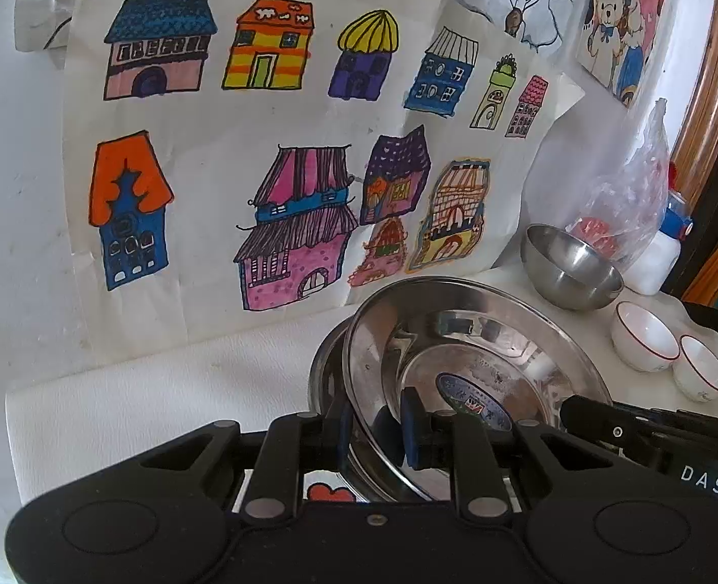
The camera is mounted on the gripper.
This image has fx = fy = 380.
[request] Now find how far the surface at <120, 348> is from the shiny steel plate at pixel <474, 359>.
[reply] The distance is about 20.6 cm.
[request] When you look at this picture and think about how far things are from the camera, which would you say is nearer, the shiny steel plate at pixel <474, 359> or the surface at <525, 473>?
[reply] The surface at <525, 473> is nearer the lens.
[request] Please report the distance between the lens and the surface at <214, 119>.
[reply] Around 15.5 cm.
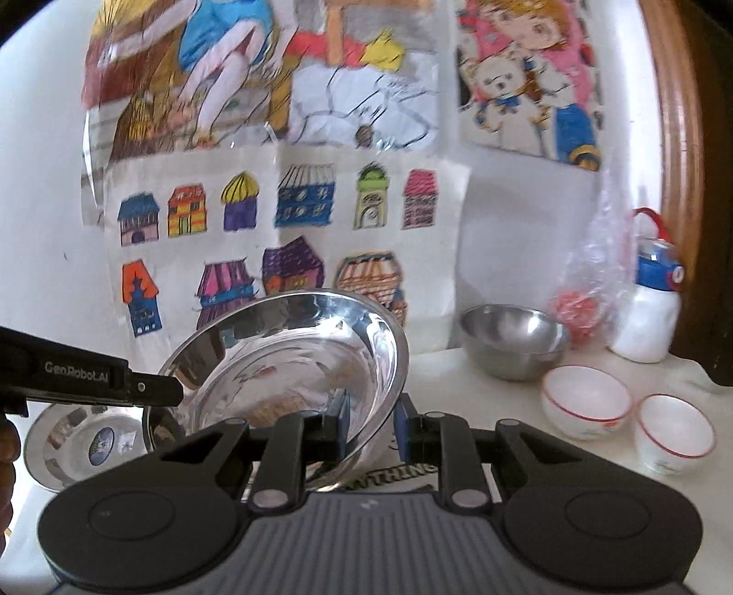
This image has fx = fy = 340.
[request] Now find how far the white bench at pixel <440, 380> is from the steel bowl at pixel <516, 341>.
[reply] The distance is about 10.4 cm.
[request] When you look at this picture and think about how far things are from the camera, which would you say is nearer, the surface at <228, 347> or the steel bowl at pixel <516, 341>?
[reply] The surface at <228, 347> is nearer the lens.
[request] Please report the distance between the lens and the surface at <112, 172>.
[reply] Around 23.5 cm.
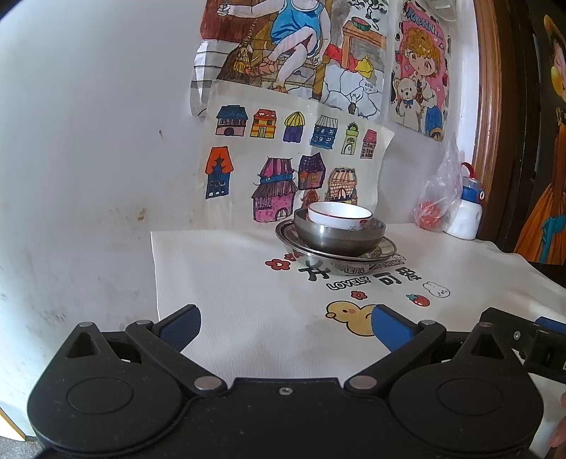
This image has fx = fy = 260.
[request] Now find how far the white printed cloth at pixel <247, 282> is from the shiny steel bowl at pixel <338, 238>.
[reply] The distance is about 11.8 cm.
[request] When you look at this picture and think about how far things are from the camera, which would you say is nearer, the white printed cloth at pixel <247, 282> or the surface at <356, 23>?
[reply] The white printed cloth at pixel <247, 282> is nearer the lens.
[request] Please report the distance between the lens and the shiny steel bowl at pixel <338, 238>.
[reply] Around 31.2 cm.
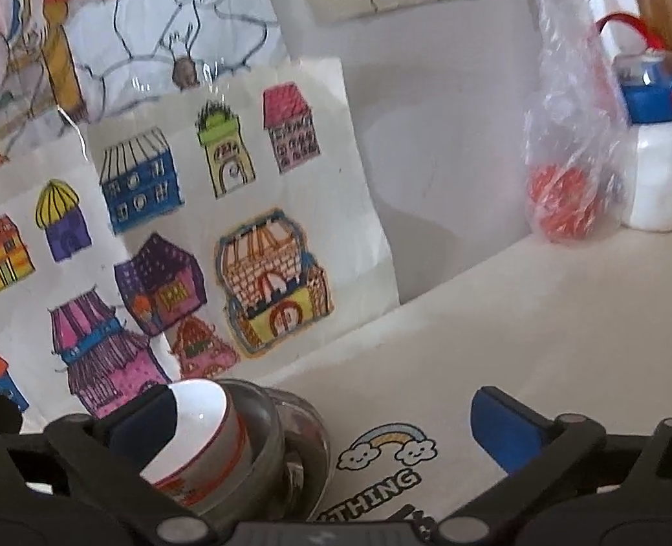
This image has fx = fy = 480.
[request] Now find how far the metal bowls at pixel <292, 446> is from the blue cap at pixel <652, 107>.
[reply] The distance is about 37.7 cm.
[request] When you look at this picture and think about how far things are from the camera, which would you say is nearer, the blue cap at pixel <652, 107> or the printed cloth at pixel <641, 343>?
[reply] The printed cloth is nearer the lens.
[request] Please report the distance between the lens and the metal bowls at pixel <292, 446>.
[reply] Around 24.4 cm.
